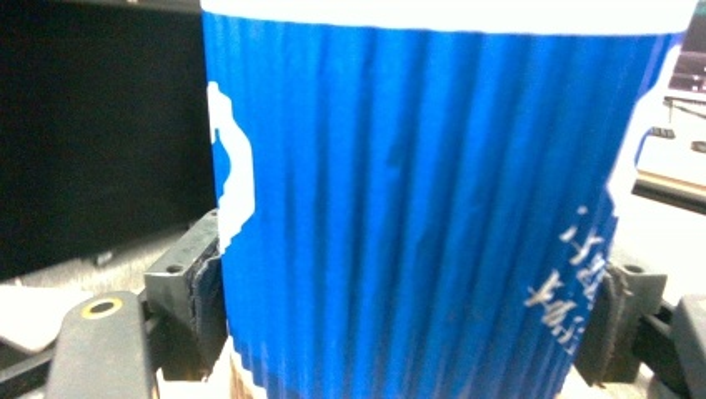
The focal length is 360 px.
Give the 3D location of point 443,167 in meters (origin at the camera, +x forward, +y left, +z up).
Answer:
(0.042, -0.011, 0.004)

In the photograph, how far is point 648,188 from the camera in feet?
2.97

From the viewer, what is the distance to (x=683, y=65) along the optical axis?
1.35 meters

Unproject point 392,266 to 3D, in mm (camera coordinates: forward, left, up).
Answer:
(48, -5, -9)

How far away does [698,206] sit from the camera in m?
0.85

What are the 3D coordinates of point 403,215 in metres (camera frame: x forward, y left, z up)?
(0.045, -0.007, -0.002)

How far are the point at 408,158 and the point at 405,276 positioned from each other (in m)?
0.02

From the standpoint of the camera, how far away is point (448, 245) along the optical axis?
0.05 m

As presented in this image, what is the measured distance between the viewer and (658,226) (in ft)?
2.56

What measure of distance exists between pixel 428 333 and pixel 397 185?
2.3 centimetres

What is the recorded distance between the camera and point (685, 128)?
4.398ft

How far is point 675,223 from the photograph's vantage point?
79.7 centimetres

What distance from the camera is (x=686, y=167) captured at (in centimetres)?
107.8

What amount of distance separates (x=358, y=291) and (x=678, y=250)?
0.92 metres

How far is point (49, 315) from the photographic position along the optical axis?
26.7cm

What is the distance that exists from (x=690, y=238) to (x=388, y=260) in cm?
98.4
